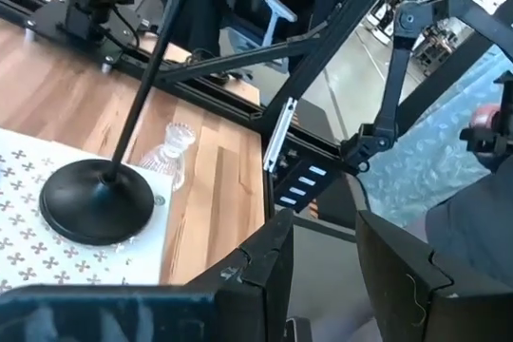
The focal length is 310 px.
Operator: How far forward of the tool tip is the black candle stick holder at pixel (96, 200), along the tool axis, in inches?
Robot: It's 3.4 inches.
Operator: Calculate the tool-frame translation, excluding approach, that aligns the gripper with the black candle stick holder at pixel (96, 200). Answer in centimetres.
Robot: Go 14.2 centimetres left and 3.0 centimetres down.
